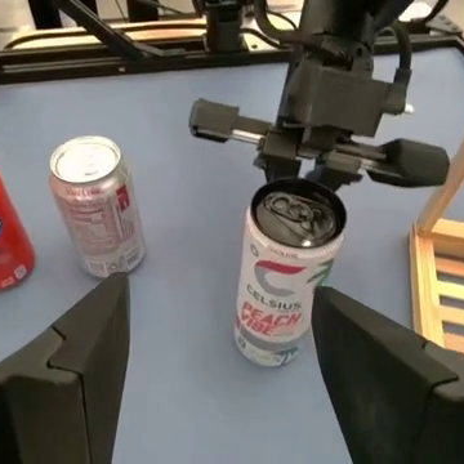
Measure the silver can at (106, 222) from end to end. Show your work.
True span ≈ 12.8 cm
Edge pixels: (73, 138), (126, 271)
Span in the image = √((126 − 73)² + (271 − 138)²) = 143 px
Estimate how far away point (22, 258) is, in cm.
38.5
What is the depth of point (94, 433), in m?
0.07
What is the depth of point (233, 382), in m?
0.35
